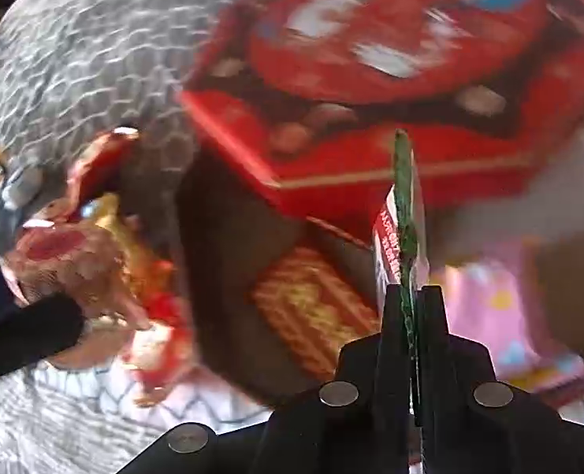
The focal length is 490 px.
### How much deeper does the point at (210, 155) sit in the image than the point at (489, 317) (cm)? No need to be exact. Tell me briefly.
About 7 centimeters.

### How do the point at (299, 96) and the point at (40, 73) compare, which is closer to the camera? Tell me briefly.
The point at (299, 96), it seems.

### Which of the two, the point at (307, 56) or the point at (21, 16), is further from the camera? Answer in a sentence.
It would be the point at (21, 16).

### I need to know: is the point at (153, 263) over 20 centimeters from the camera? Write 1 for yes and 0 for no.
1

